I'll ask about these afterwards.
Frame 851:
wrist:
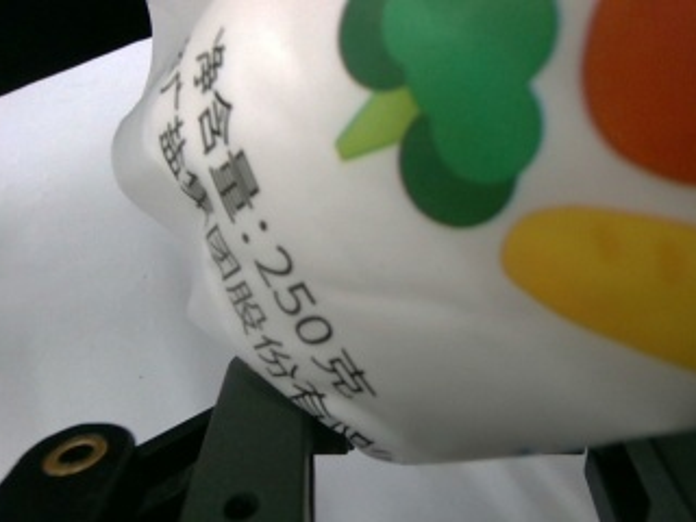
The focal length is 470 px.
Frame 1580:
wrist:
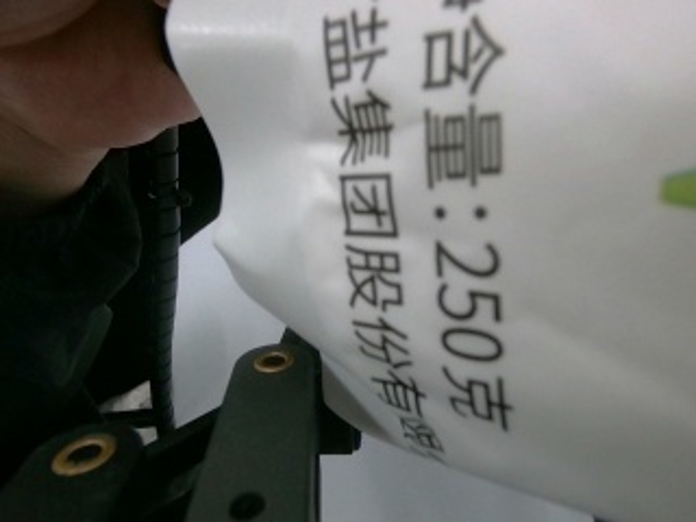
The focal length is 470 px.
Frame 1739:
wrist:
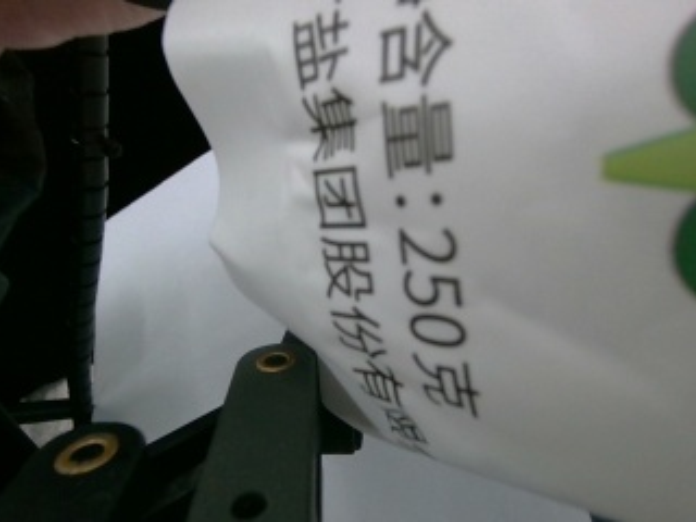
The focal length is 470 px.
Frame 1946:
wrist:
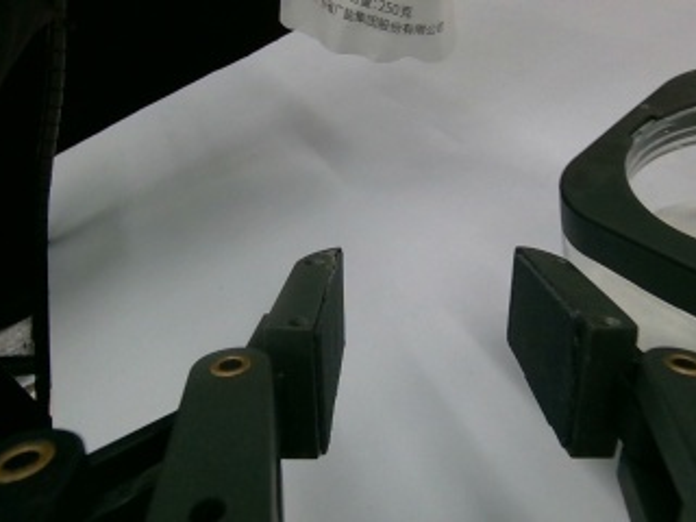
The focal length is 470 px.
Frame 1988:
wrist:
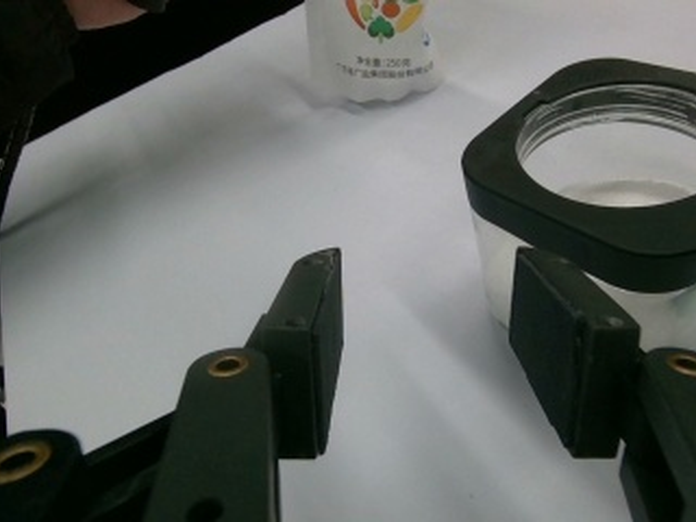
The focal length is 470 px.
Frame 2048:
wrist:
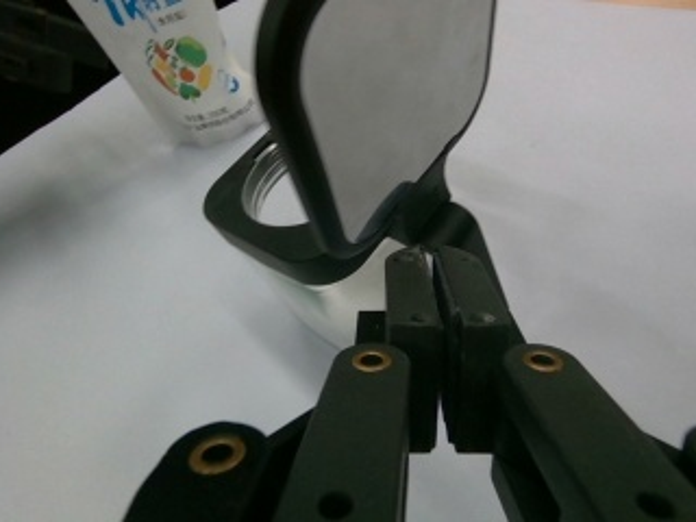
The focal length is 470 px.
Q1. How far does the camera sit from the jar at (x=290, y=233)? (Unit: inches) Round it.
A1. approximately 6 inches

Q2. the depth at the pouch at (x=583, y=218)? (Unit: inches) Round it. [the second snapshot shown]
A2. approximately 2 inches

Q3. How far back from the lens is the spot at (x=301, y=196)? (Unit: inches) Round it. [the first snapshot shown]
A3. approximately 2 inches

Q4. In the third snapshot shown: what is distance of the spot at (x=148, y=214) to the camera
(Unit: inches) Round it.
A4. approximately 15 inches

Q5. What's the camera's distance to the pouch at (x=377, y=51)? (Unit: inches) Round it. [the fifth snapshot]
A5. approximately 12 inches

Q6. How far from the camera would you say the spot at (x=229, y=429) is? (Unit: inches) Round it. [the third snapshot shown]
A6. approximately 3 inches

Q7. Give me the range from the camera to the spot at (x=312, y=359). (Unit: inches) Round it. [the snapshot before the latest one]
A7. approximately 3 inches

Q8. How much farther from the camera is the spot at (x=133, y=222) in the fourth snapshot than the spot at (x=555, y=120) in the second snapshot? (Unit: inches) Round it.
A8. 11 inches

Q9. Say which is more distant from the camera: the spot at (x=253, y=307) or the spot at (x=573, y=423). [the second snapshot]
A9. the spot at (x=253, y=307)

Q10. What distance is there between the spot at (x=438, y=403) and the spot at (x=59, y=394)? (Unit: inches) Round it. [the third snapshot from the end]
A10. approximately 8 inches

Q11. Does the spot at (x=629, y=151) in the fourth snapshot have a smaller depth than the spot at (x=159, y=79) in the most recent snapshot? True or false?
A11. true

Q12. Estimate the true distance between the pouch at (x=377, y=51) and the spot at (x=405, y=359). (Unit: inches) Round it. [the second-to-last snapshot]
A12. approximately 8 inches

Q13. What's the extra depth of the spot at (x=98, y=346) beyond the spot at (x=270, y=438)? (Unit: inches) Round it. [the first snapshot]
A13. approximately 4 inches

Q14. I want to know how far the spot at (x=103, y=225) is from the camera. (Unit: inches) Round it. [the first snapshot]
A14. approximately 9 inches

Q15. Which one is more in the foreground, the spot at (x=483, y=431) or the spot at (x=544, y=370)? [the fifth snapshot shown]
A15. the spot at (x=544, y=370)

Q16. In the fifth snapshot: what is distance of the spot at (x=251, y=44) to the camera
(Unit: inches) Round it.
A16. approximately 19 inches

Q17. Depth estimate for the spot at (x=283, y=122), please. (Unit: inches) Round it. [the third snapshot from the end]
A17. approximately 14 inches

